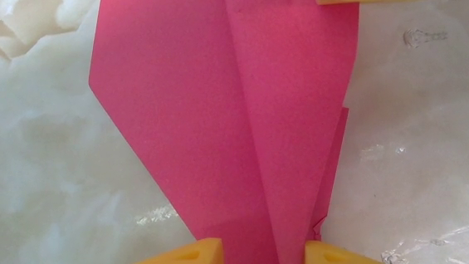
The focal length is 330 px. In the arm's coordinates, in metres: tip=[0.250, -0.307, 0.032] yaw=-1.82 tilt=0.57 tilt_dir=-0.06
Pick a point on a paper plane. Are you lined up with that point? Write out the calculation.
Paper plane: pixel (241, 123)
Where the gripper would land: (268, 239)
Error right in the picture ≈ -0.009 m
Error up in the picture ≈ 0.040 m
Picture right, in the arm's axes = (cos(yaw), sin(yaw)) = (cos(-1.82), sin(-1.82)) = (-0.247, -0.969)
Picture up, in the arm's axes = (-sin(yaw), cos(yaw)) = (0.969, -0.247)
Move = error right × picture right + error up × picture up = -0.009 × (-0.247, -0.969) + 0.040 × (0.969, -0.247) = (0.041, -0.001) m
Goal = tip + move = (0.250, -0.307) + (0.041, -0.001) = (0.291, -0.308) m
Length of the move = √(0.041² + (-0.001)²) = 0.041 m
Lined up (within 0.02 m)? 0.041 ≥ 0.02, so no
